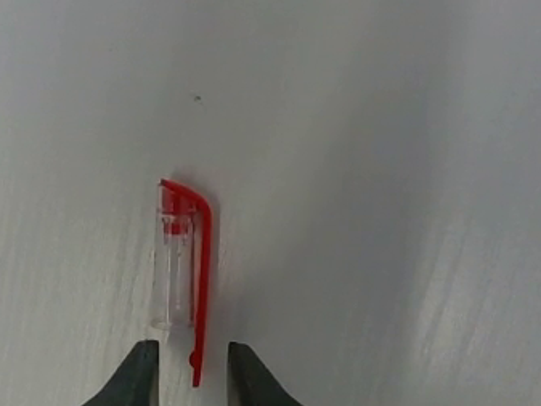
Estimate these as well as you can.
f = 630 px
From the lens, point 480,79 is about 0.14 m away.
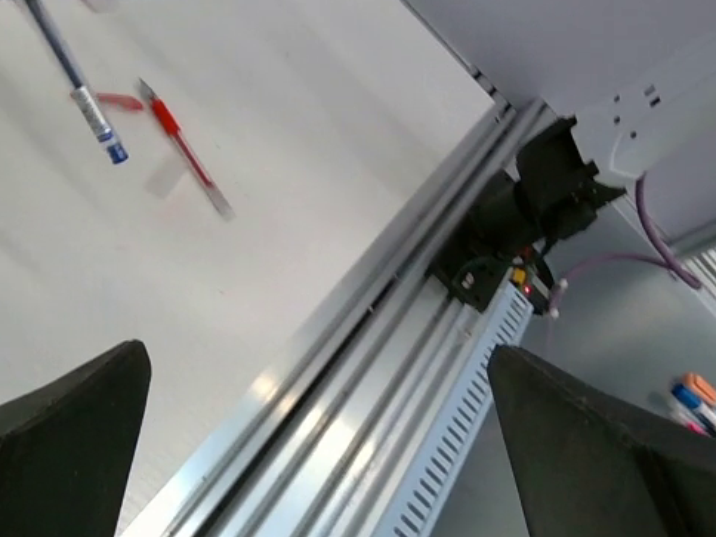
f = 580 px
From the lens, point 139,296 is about 0.38 m away.
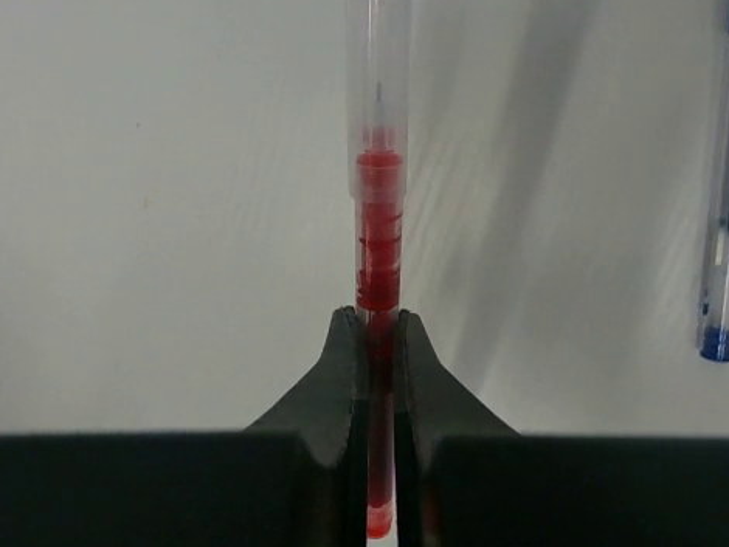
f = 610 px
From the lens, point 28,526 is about 0.03 m away.
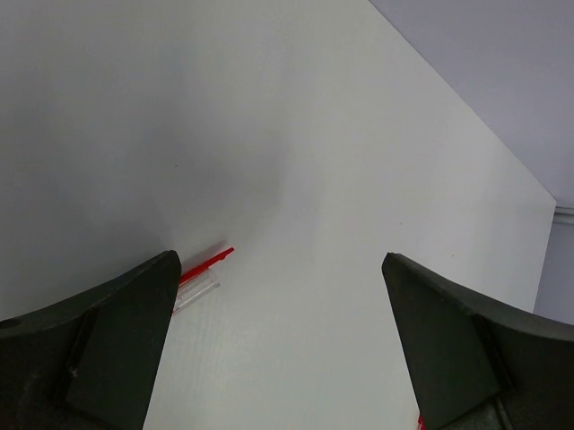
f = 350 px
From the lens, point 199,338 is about 0.17 m away.
